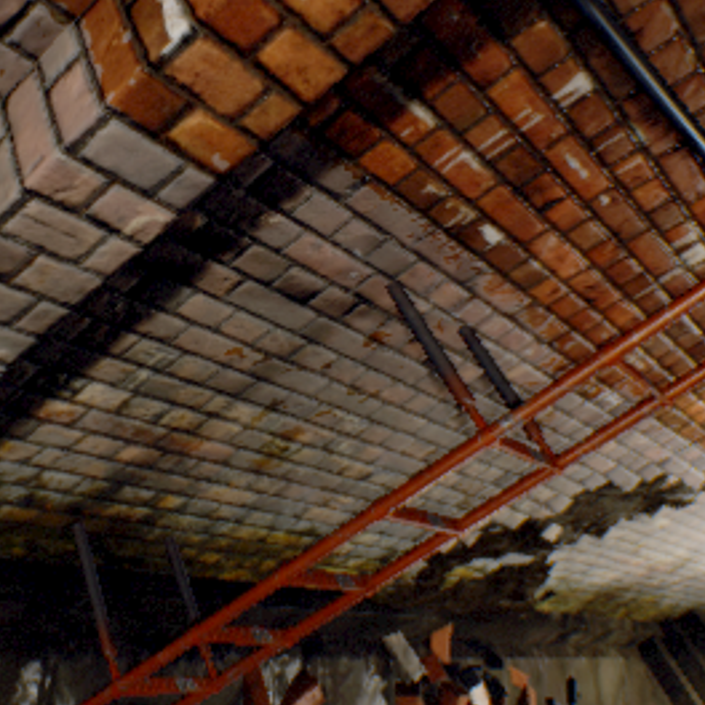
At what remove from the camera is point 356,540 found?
378cm

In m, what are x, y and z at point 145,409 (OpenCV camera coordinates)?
(-0.56, 0.15, 2.27)

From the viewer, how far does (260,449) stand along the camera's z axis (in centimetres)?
274

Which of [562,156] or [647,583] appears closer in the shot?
[562,156]

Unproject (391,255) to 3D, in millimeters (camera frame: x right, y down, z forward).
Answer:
(82, -251, 2151)

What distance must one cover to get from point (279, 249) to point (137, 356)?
1.47 feet

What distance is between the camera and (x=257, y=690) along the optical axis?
3709 mm

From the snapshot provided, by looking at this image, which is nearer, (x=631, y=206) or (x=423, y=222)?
(x=423, y=222)

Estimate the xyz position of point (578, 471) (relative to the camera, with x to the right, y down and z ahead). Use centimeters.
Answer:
(96, 49, 420)

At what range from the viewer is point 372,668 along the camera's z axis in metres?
4.60

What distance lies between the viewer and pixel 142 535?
9.48 feet

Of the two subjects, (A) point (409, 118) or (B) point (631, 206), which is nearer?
(A) point (409, 118)

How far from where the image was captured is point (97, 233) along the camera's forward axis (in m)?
1.34

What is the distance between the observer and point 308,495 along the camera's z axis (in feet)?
10.4

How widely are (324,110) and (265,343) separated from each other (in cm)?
77

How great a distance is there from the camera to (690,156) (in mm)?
2281

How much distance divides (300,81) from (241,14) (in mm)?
170

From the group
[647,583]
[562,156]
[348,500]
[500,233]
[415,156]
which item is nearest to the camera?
[415,156]

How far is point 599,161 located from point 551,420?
155 centimetres

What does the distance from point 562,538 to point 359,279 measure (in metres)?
3.07

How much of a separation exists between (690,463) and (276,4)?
416 cm

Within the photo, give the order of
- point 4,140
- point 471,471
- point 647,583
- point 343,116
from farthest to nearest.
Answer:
point 647,583, point 471,471, point 343,116, point 4,140

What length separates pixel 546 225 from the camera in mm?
2321
